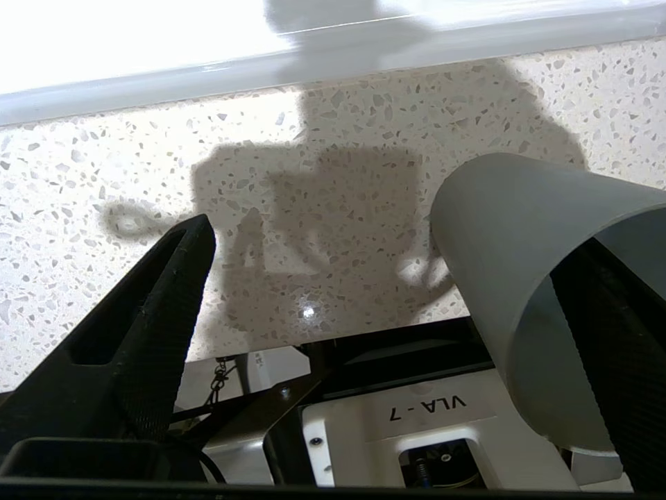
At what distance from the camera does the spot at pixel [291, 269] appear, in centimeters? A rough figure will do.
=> 23 centimetres
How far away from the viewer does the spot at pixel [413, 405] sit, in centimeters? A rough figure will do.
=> 36 centimetres
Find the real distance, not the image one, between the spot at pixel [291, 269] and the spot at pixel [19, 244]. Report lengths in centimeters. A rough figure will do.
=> 12 centimetres
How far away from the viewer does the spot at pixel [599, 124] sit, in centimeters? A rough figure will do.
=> 21 centimetres
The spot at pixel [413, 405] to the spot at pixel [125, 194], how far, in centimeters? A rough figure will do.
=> 27 centimetres
